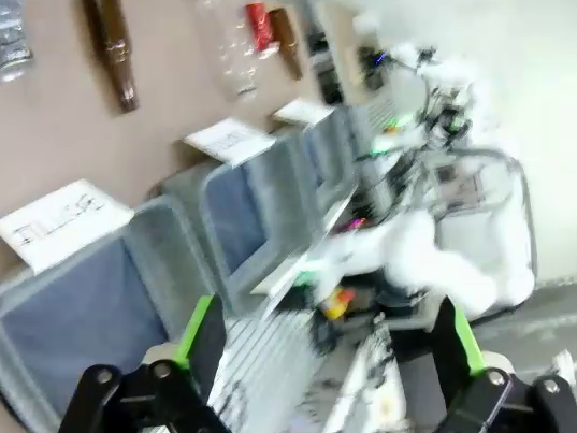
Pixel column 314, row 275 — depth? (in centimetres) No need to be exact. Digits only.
110
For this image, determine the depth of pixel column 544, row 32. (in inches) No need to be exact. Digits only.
102
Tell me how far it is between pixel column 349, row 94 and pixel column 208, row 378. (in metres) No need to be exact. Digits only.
1.93
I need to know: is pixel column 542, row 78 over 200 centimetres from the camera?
Yes.
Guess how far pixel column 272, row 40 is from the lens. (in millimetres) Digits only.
883
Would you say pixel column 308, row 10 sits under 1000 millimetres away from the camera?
No.
